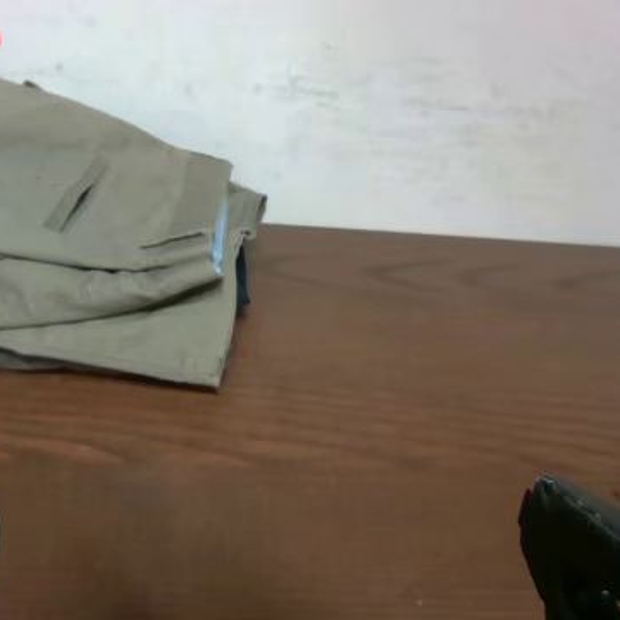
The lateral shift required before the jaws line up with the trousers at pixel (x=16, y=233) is 16 cm to the left.
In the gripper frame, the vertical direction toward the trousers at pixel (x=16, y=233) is down.
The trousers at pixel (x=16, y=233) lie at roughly 36 cm from the camera.
